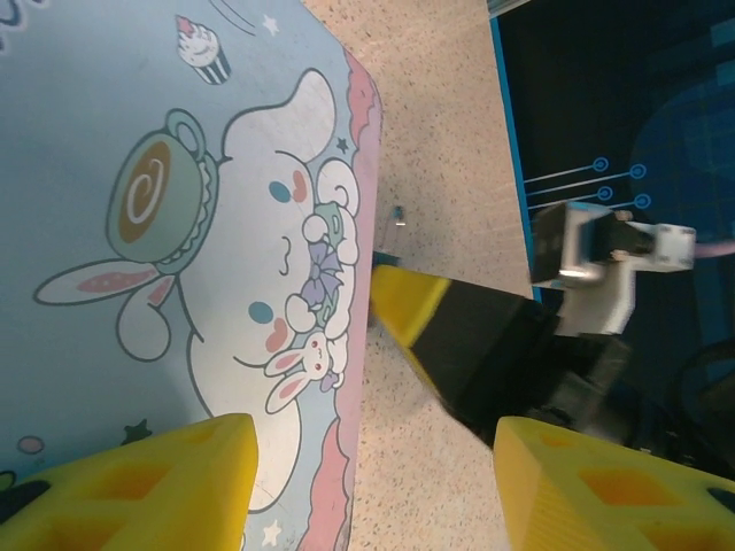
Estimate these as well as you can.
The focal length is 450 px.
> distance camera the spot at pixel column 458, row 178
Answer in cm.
41.6 cm
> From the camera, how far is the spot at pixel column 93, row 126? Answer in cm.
8.7 cm
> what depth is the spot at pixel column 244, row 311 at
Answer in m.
0.112 m
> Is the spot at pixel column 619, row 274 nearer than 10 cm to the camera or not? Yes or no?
No
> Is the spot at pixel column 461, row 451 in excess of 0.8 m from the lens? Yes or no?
No
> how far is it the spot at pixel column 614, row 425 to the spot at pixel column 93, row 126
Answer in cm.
21.5 cm
